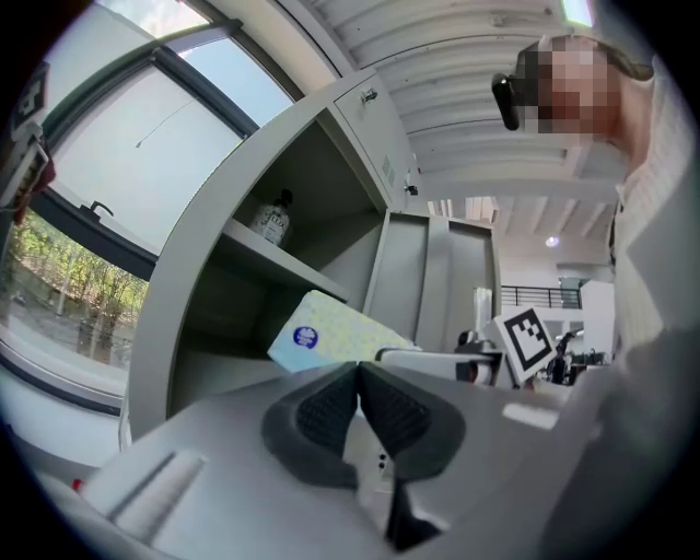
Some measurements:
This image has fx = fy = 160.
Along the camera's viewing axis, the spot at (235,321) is 446 millimeters out.
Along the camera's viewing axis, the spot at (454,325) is 261 millimeters out.
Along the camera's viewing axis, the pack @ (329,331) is 142 millimeters out.
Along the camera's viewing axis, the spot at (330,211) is 419 millimeters out.
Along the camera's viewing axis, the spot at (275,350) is 137 millimeters out.
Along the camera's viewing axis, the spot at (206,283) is 373 millimeters out.
